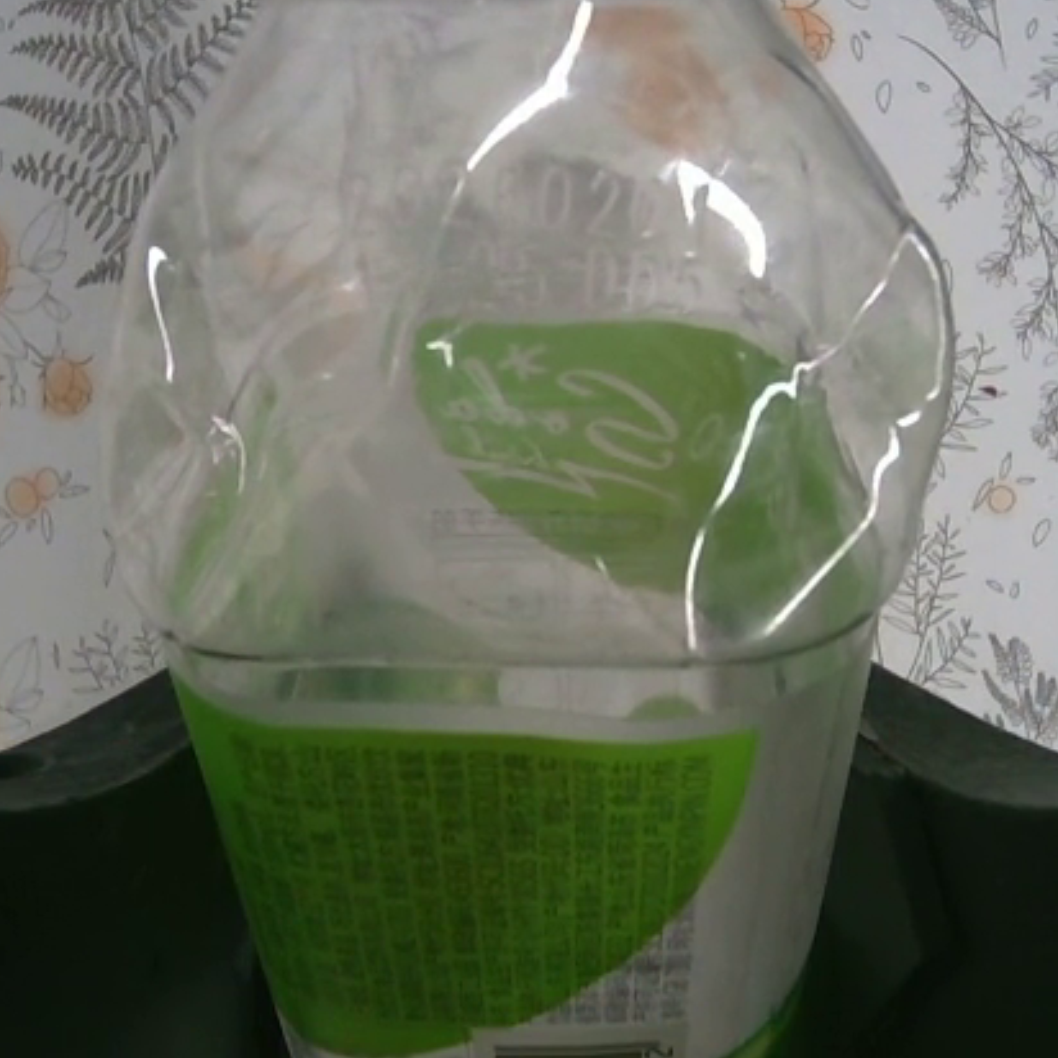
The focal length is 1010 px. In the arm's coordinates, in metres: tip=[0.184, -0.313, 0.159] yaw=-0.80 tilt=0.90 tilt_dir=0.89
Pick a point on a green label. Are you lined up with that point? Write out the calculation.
Green label: pixel (440, 887)
Where the gripper would land if lowered vertically: (619, 526)
Offset right in the picture ≈ 0.007 m, after correcting for the viewing angle (in raw pixels, the point is left of the landing spot)
Offset up in the picture ≈ -0.011 m
Picture right, in the arm's axes = (cos(yaw), sin(yaw)) = (cos(-0.80), sin(-0.80)) = (0.697, -0.717)
Picture up, in the arm's axes = (-sin(yaw), cos(yaw)) = (0.717, 0.697)
Move = offset right * picture right + offset up * picture up = 0.007 * (0.697, -0.717) + (-0.011) * (0.717, 0.697) = (-0.003, -0.013) m
New position = tip + move = (0.184, -0.313) + (-0.003, -0.013) = (0.181, -0.326) m
Distance to move = sqrt((-0.003)^2 + (-0.013)^2) = 0.013 m
Lined up (within 0.02 m)? 0.013 < 0.02, so yes
